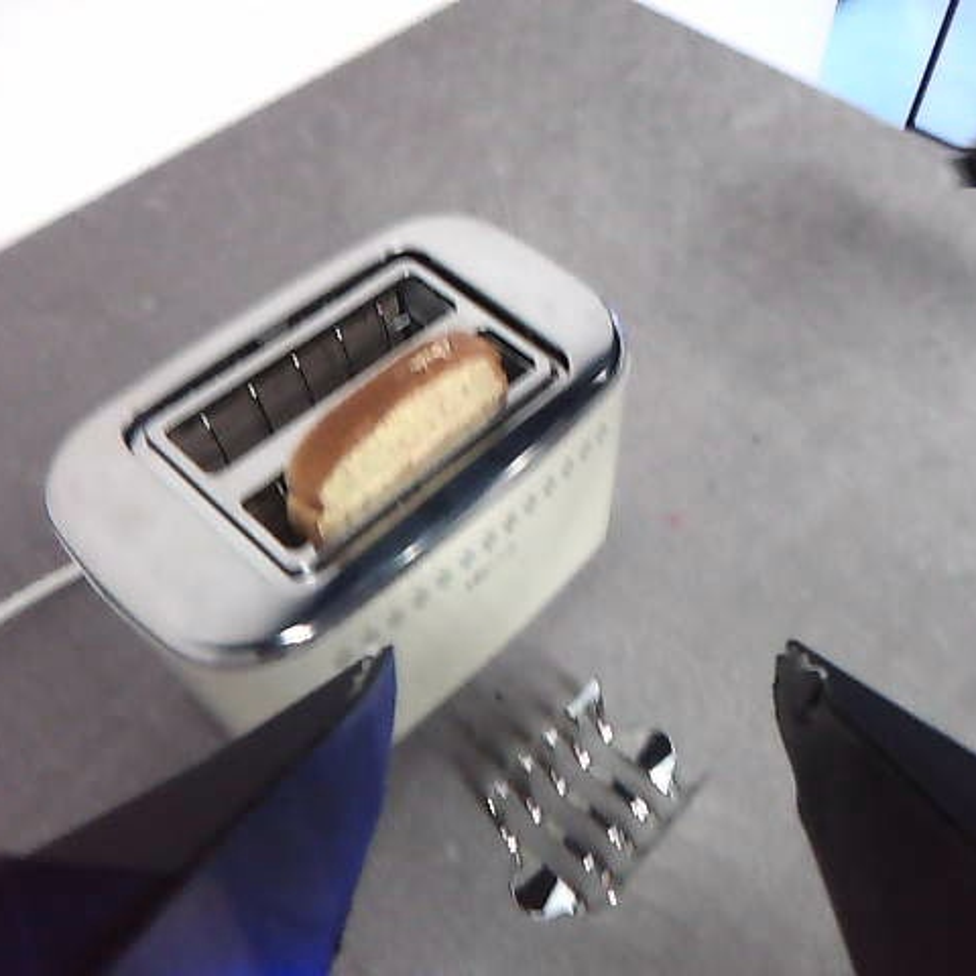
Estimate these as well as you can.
Prompt: how far left-right is the bread at pixel column 395, row 432 relative to the hand
Give it in inches. Just the number. Count right as positive.
Response: -3.0

Prompt: Quick one: fingertip distance to the toaster at pixel column 515, row 552? Give it in inches. Just the number.
Response: 12.4

Prompt: What is the lateral distance, with direction, from the gripper tips to the rack at pixel column 578, row 816? Give it in inches. Just the number. Count right as positive.
Response: -0.2

Prompt: What forward distance along the gripper's axis separates the fingertips from the bread at pixel column 395, row 432? Give it in inches. Just the number.
Response: 9.1

